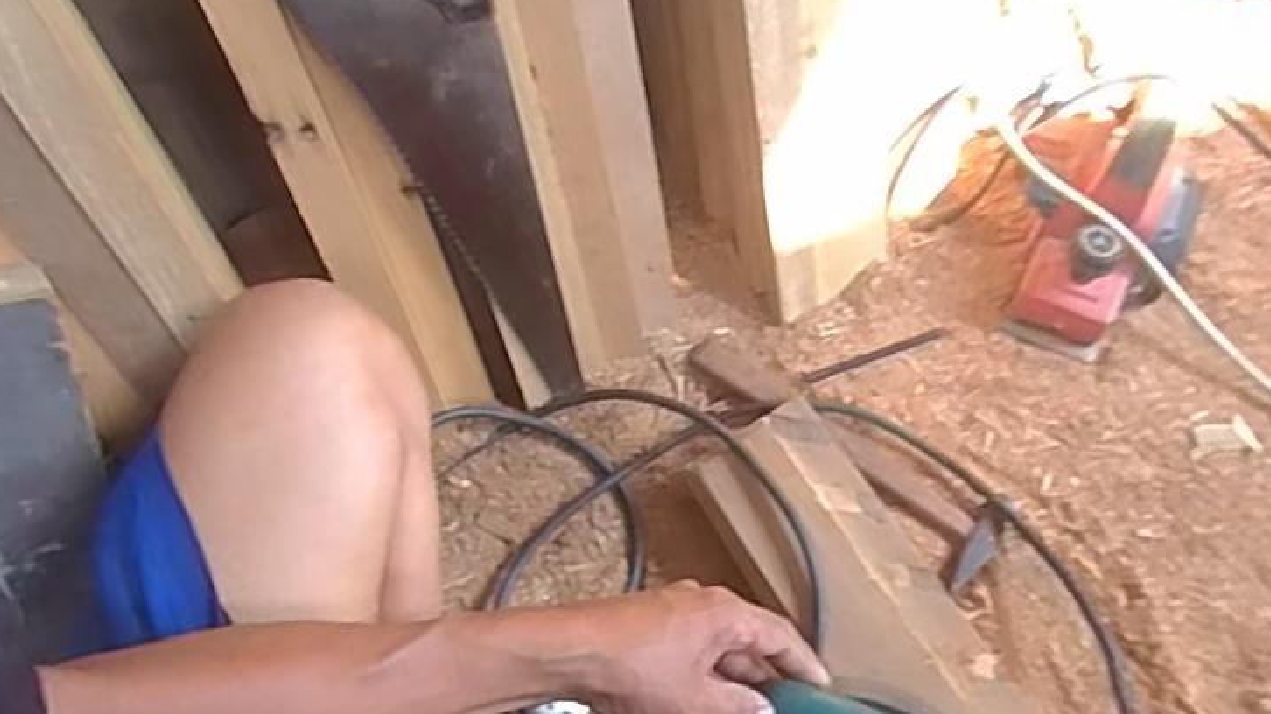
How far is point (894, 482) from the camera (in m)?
0.79
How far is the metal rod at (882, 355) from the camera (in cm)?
85.0
